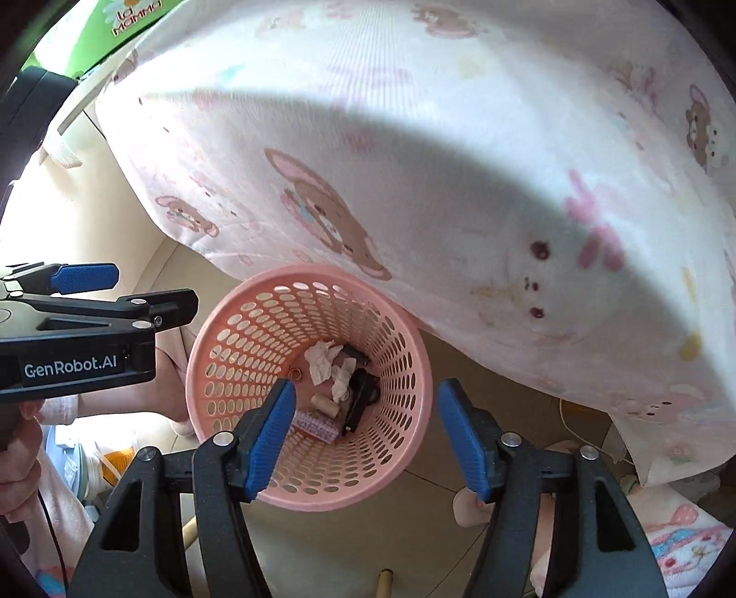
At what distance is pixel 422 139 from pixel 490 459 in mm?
88

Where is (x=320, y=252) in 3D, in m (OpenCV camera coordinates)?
(-0.033, -0.041, 0.197)

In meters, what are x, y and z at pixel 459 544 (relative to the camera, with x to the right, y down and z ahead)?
(0.169, 0.432, 0.366)

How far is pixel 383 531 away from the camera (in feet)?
1.260

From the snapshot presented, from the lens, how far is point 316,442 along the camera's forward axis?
1.323 feet

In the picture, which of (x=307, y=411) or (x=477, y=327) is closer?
(x=477, y=327)

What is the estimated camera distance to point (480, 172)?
2.31 inches

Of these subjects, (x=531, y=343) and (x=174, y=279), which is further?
(x=174, y=279)

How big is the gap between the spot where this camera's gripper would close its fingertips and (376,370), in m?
0.330

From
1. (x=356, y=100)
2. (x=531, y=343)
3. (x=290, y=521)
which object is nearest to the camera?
(x=356, y=100)

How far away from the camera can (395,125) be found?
0.061 meters

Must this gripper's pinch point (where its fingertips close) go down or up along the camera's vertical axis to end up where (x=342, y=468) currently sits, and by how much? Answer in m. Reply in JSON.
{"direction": "down", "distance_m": 0.147}

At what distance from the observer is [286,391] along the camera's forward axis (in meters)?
0.102

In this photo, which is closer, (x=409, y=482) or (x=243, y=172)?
(x=243, y=172)

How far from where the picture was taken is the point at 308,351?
1.505 ft

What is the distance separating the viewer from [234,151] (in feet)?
0.336

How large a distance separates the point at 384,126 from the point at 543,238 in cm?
5.0

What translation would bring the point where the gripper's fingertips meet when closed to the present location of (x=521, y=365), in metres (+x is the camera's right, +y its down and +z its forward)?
(0.092, -0.003, 0.021)

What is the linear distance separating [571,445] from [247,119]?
0.633m

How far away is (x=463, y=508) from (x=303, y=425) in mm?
308

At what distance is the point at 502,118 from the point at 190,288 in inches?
23.76

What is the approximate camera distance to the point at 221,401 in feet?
0.930

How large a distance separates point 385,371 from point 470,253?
0.333 meters

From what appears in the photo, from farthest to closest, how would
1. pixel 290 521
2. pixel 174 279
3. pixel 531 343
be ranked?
pixel 174 279, pixel 290 521, pixel 531 343

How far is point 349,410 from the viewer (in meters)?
0.438

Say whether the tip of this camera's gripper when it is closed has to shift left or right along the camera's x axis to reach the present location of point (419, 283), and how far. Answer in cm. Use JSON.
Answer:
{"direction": "right", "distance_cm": 2.4}

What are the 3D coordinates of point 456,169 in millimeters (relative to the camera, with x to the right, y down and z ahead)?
(22, -34, 61)
